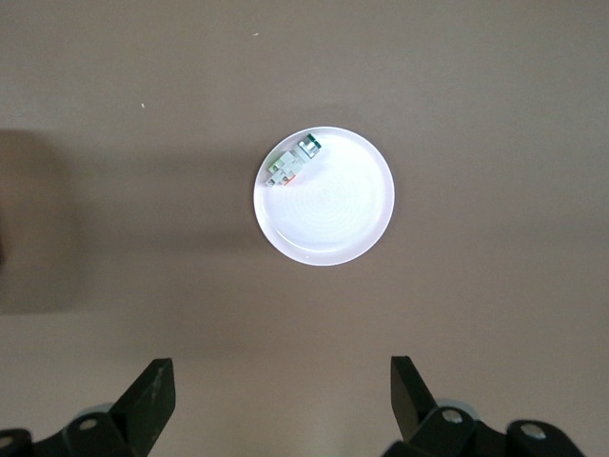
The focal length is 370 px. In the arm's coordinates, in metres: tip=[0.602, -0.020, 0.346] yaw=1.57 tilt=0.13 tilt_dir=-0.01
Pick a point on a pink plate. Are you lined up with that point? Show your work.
Pink plate: pixel (329, 205)
Where the gripper would land: (296, 211)
Error right in the picture ~ 0.046 m
Error up in the picture ~ 0.008 m
Picture right, in the arm's axes = (cos(yaw), sin(yaw)) = (cos(1.57), sin(1.57)) = (0.001, 1.000)
Picture up, in the arm's axes = (-sin(yaw), cos(yaw)) = (-1.000, 0.001)
Move = error right * picture right + error up * picture up = 0.046 * (0.001, 1.000) + 0.008 * (-1.000, 0.001) = (-0.008, 0.046) m
Target = tip + move = (0.602, -0.020) + (-0.008, 0.046) = (0.594, 0.026) m
Distance to move = sqrt((-0.008)**2 + 0.046**2) = 0.047 m
Lined up (within 0.02 m)? 0.047 >= 0.02, so no
